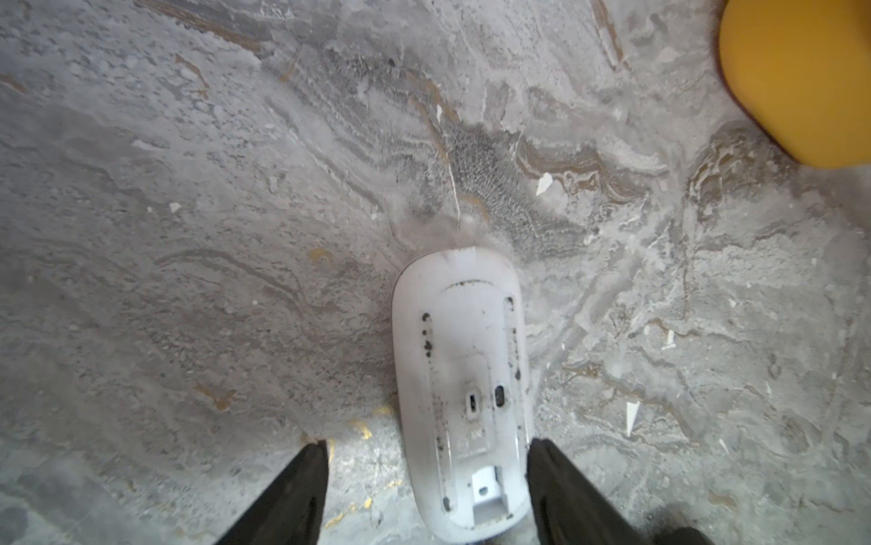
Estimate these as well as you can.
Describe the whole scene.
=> The camera looks down at a grey surface with swirling marbled patterns and a few tan streaks and small white flecks. A white oblong object with rounded ends, dark marks and small openings lies near the bottom centre, with a dark gripper finger on each side of its lower end. Part of a smooth yellow object shows in the top right corner, and something dark just enters at the bottom edge.
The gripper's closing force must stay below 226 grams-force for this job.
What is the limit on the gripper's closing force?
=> The closing force must stay below 226 grams-force.
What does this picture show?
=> A white, rounded oblong object lies on a grey marbled surface between two dark gripper fingers, with part of a yellow object in the top right corner.
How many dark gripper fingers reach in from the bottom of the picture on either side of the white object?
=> Two
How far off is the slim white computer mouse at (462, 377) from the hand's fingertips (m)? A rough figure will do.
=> approximately 0.03 meters
